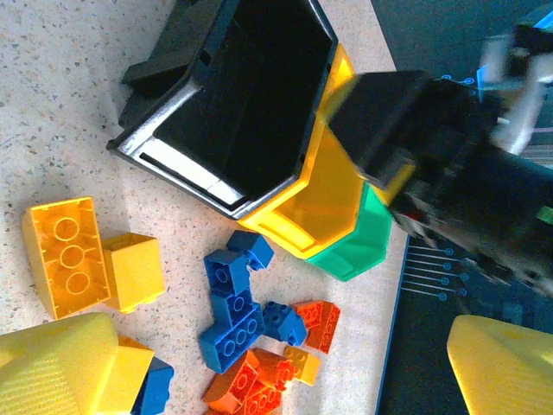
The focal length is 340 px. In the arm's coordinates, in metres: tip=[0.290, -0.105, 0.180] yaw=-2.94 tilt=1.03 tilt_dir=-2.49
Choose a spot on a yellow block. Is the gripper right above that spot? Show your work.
Yellow block: pixel (131, 254)
Where the gripper would land: (48, 256)
Gap right in the picture ≈ 0.041 m
Gap up in the picture ≈ -0.005 m
Picture right, in the arm's axes = (cos(yaw), sin(yaw)) = (cos(-2.94), sin(-2.94)) = (-0.980, -0.200)
Picture up, in the arm's axes = (-sin(yaw), cos(yaw)) = (0.200, -0.980)
Move = gap right × picture right + gap up × picture up = 0.041 × (-0.980, -0.200) + (-0.005) × (0.200, -0.980) = (-0.041, -0.003) m
Target = tip + move = (0.290, -0.105) + (-0.041, -0.003) = (0.249, -0.108) m
Length of the move = √((-0.041)² + (-0.003)²) = 0.041 m
Lined up (within 0.02 m)? 0.041 ≥ 0.02, so no
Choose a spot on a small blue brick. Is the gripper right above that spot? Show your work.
Small blue brick: pixel (252, 244)
Where the gripper would land: (48, 256)
Gap right in the picture ≈ 0.158 m
Gap up in the picture ≈ -0.018 m (as if seen from straight overhead; perspective puts the point's pixel above the landing spot)
Picture right, in the arm's axes = (cos(yaw), sin(yaw)) = (cos(-2.94), sin(-2.94)) = (-0.980, -0.200)
Picture up, in the arm's axes = (-sin(yaw), cos(yaw)) = (0.200, -0.980)
Move = gap right × picture right + gap up × picture up = 0.158 × (-0.980, -0.200) + (-0.018) × (0.200, -0.980) = (-0.158, -0.014) m
Target = tip + move = (0.290, -0.105) + (-0.158, -0.014) = (0.132, -0.119) m
Length of the move = √((-0.158)² + (-0.014)²) = 0.159 m
Lined up (within 0.02 m)? 0.159 ≥ 0.02, so no
